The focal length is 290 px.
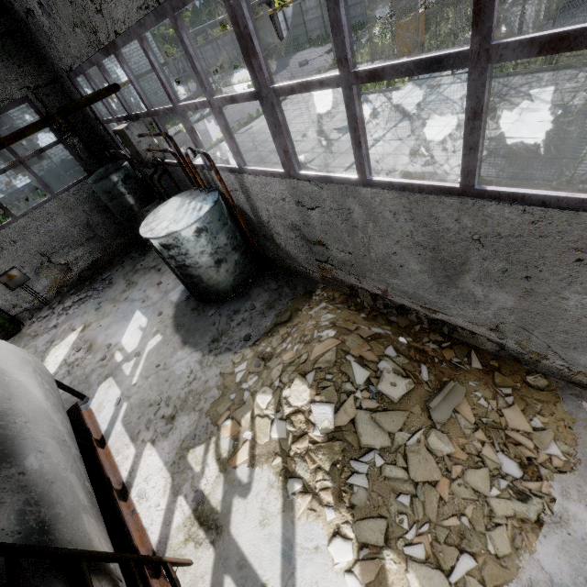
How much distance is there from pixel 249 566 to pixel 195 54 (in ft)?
23.5

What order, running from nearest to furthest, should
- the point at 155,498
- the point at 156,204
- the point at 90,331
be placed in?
the point at 155,498 → the point at 90,331 → the point at 156,204

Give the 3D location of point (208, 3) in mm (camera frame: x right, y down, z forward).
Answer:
(-12520, -42839, 43312)

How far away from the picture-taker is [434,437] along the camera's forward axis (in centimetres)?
380

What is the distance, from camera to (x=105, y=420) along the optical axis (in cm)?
605

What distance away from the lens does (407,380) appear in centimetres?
412

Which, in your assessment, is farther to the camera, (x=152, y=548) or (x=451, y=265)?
(x=152, y=548)

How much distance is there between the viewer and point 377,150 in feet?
34.6

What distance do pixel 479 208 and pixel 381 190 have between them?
116 centimetres

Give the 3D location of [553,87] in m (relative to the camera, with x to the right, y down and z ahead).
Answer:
(8.47, -6.71, 9.56)

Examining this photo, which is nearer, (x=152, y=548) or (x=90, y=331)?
(x=152, y=548)

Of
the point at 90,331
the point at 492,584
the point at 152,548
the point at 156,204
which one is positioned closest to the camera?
the point at 492,584

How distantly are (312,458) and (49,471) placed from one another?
305cm

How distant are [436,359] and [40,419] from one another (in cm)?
560

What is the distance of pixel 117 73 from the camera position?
27969mm

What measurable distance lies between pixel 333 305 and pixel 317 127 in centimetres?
1181

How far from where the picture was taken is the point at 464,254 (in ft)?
11.8

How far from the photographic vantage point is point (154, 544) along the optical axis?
13.9 ft

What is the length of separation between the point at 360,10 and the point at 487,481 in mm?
42368

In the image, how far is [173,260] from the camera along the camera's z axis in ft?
21.5

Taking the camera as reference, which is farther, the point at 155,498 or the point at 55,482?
the point at 155,498

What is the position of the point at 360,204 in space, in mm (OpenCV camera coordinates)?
(956, -1269, 4164)

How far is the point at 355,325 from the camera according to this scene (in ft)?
16.5
